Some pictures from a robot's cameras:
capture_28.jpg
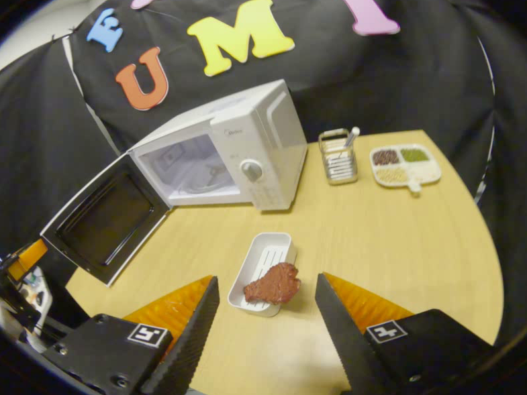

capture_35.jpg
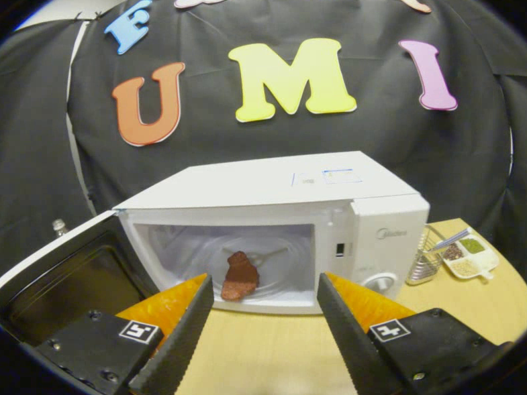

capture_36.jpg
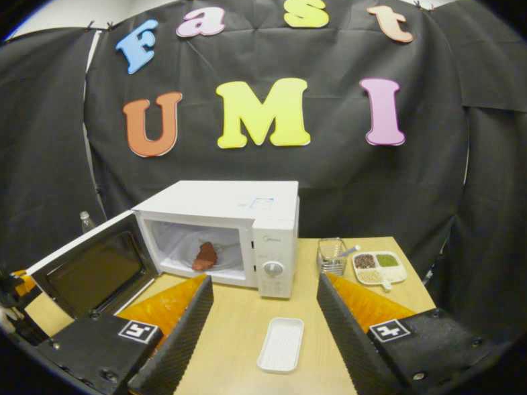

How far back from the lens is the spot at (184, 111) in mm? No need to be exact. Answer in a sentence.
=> The camera depth at the spot at (184, 111) is 804 millimeters.
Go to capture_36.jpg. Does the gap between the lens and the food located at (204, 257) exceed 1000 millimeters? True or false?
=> false
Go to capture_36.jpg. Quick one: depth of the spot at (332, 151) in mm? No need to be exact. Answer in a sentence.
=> Looking through the camera, the spot at (332, 151) is about 763 millimeters away.
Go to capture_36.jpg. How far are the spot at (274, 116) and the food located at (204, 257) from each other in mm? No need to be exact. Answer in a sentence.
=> The straight-line distance between the spot at (274, 116) and the food located at (204, 257) is 622 millimeters.
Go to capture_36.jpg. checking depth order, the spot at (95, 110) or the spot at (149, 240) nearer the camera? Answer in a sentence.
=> Looking at the spot at (95, 110) and the spot at (149, 240), what sits nearer the lens is the spot at (149, 240).
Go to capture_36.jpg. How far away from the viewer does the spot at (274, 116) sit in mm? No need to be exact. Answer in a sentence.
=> The z-distance from the camera to the spot at (274, 116) is 770 millimeters.
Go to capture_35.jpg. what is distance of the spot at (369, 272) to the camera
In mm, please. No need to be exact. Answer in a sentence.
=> The distance from the camera to the spot at (369, 272) is 205 millimeters.
